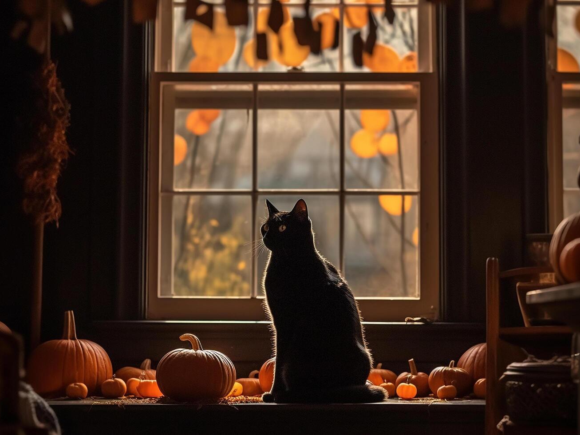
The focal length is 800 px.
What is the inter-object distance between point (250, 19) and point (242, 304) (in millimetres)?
1265

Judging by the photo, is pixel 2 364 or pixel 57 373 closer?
pixel 2 364

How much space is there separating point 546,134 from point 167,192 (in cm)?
164

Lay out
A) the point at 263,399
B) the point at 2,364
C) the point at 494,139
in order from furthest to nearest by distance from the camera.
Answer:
the point at 494,139
the point at 263,399
the point at 2,364

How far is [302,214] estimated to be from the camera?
2.97 meters

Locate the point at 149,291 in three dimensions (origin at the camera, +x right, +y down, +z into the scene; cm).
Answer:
(-60, 32, 349)

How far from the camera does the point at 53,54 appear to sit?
3490 millimetres

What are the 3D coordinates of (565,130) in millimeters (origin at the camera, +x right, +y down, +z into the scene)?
(1201, -378, 3462)

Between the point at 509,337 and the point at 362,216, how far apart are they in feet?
3.72

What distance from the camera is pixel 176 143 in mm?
3554

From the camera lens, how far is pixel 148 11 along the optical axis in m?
1.48

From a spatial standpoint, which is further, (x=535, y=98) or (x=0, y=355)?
(x=535, y=98)

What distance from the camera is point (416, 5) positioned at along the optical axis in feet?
11.6

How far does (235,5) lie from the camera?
1.50 meters

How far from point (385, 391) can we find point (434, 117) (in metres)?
1.24

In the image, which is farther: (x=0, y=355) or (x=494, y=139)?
(x=494, y=139)

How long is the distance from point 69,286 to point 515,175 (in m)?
1.93

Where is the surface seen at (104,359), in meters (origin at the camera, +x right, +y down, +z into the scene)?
(-0.73, 0.56, 3.20)

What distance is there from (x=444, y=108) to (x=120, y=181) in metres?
1.41

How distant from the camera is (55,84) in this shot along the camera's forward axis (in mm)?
3230

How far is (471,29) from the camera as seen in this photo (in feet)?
11.1

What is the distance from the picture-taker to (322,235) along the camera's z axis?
3.50 metres

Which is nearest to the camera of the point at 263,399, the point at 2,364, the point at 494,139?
the point at 2,364
